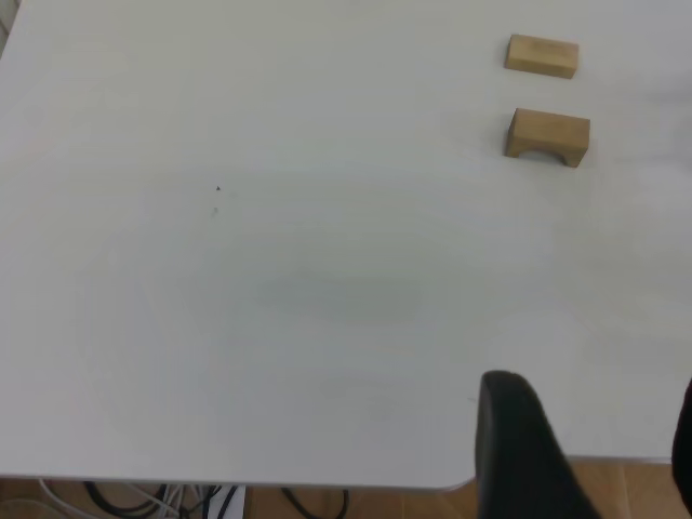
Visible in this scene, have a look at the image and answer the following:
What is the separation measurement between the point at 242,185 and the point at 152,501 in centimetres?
76.9

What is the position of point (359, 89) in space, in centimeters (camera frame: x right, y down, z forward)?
(0.6, -16.4, 61.0)

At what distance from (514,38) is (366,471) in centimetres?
41.1

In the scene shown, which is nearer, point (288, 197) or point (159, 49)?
point (288, 197)

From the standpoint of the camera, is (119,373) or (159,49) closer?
(119,373)

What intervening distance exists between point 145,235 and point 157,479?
195 mm

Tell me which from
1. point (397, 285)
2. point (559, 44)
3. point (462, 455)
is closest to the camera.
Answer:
point (462, 455)

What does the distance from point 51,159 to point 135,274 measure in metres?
0.14

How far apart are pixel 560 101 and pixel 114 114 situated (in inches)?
15.81

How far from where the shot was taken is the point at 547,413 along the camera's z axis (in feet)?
1.58

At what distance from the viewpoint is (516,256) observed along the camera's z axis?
535 mm

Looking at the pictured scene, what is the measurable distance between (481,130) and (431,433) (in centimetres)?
27.3

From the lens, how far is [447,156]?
57.8cm

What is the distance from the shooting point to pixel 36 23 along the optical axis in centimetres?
64.6

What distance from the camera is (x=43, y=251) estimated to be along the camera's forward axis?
1.767 feet

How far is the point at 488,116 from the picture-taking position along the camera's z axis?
596 mm

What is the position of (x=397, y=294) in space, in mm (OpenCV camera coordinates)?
(35, 21, 521)

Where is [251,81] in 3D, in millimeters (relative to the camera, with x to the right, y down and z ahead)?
(-94, -172, 614)

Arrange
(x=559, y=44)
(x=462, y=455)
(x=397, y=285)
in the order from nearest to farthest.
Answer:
(x=462, y=455) → (x=397, y=285) → (x=559, y=44)

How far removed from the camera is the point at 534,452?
0.10 m

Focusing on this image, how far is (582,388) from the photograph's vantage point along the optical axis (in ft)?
1.60

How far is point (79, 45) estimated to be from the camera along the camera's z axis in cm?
63.3
